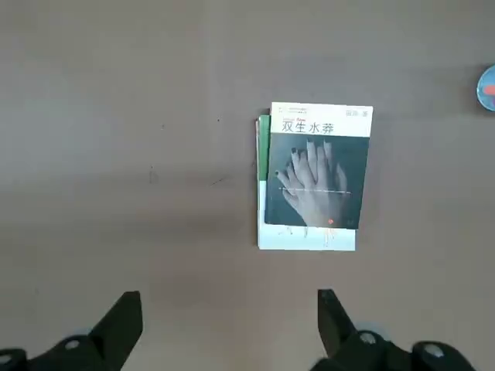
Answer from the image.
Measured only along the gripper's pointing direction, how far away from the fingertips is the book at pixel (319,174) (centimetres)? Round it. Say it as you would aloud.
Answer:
Thirty-six centimetres
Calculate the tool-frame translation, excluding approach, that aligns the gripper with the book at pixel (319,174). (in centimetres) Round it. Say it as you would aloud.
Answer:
Right by thirteen centimetres, then up by three centimetres
